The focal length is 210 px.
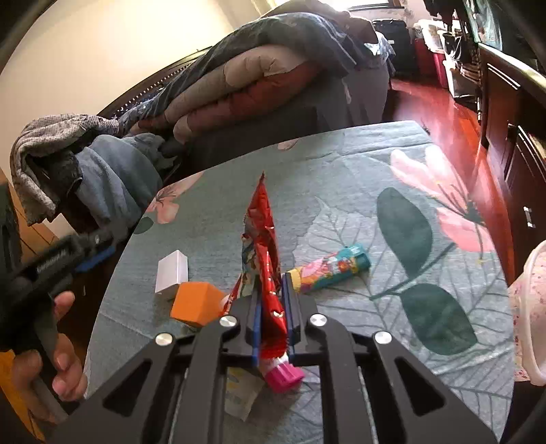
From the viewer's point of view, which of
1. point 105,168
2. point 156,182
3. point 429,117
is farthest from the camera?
point 429,117

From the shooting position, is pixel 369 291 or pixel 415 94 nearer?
pixel 369 291

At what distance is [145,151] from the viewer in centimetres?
61.5

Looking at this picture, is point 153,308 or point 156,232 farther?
point 156,232

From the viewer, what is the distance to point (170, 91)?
571 millimetres

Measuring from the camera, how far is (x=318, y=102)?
15.66 inches

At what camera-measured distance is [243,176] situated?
0.31 meters

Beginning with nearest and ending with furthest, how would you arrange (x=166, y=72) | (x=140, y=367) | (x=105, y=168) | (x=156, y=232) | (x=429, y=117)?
(x=140, y=367) → (x=156, y=232) → (x=105, y=168) → (x=429, y=117) → (x=166, y=72)

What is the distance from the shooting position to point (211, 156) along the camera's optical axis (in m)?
0.67

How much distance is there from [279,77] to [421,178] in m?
0.34

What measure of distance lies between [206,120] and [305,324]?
0.63 meters

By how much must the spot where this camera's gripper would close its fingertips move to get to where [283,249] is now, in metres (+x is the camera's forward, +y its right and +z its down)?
(0.067, 0.007, -0.016)

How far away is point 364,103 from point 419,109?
1.01 m

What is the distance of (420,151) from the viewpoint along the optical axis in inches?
8.01

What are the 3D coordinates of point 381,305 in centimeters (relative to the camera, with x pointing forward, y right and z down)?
(12.9, 7.7, 5.7)

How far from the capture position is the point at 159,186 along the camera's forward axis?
0.65 meters

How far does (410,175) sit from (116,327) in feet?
1.42

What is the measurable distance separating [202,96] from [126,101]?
182.0 cm

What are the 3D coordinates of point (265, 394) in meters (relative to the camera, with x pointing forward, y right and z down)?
(0.117, -0.006, 0.123)

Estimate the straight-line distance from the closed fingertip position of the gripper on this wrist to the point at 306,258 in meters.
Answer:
0.06

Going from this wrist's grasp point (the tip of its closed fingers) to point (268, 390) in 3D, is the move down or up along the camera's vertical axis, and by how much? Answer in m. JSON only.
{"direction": "down", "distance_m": 0.082}

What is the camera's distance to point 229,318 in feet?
0.25

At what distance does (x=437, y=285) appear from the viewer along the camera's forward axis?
11.7cm

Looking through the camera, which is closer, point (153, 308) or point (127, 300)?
point (153, 308)

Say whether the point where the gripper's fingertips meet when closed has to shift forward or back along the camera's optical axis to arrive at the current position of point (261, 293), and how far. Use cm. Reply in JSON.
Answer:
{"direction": "back", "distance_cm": 3.2}

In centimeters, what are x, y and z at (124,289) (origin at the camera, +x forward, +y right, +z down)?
(26.3, -24.0, 10.1)

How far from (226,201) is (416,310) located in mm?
257
